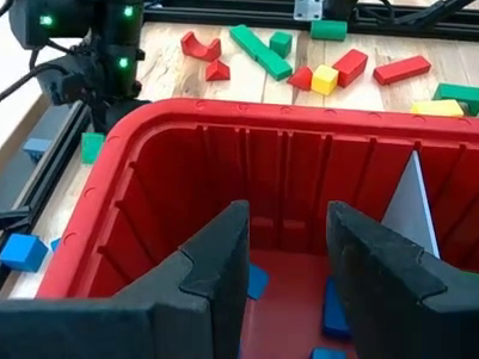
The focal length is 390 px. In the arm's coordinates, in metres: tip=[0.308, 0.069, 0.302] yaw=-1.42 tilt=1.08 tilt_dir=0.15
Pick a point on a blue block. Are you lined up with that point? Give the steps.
Blue block: at (23, 253)
Where the gripper would land if lowered vertically: below the image
Gap right in the image ≈ -0.255 m
Gap up in the image ≈ 0.129 m
Image right, in the arm's axes = (cos(yaw), sin(yaw)) = (cos(-1.42), sin(-1.42)) = (0.150, -0.989)
Image up, in the arm's axes = (-sin(yaw), cos(yaw)) = (0.989, 0.150)
Move = gap right × image right + gap up × image up = -0.255 × (0.150, -0.989) + 0.129 × (0.989, 0.150) = (0.089, 0.272) m
Goal = tip + move = (0.308, 0.069) + (0.089, 0.272) = (0.397, 0.341) m
Distance to move = √(0.089² + 0.272²) = 0.286 m
Lined up (within 0.02 m)? 0.286 ≥ 0.02, so no
